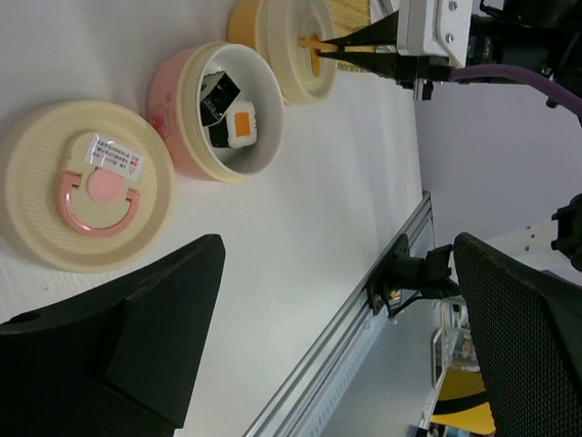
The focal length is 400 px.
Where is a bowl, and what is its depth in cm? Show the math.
Position in the image: (174, 101)
Opposite edges: (210, 179), (221, 43)
Span in pixels = √((221 - 210)² + (179 - 43)²) = 136 px
Actual span ≈ 10.5 cm
Distance = focal length × actual span / span in pixels = 400 × 10.5 / 136 = 30.9 cm
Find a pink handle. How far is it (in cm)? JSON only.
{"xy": [69, 181], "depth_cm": 24.6}
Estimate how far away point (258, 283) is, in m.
0.44
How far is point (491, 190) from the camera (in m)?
0.94
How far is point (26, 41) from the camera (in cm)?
23.8
